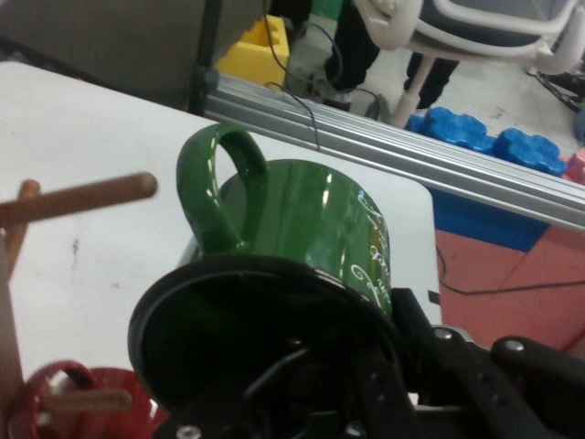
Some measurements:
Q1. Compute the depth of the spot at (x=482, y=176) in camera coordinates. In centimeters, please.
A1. 96.8cm.

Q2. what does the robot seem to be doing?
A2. handling a mug near a wooden rack, maybe to hang it up

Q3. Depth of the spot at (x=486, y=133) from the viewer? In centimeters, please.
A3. 112.8cm.

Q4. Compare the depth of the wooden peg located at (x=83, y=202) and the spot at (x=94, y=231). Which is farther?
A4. The spot at (x=94, y=231).

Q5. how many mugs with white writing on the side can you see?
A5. just one

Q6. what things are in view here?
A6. a green mug, something red and shiny, a wooden rack with pegs, a white table, a metal rail, a white and grey chair, a yellow bin, some blue objects, cables, someone's legs and part of a black gripper.

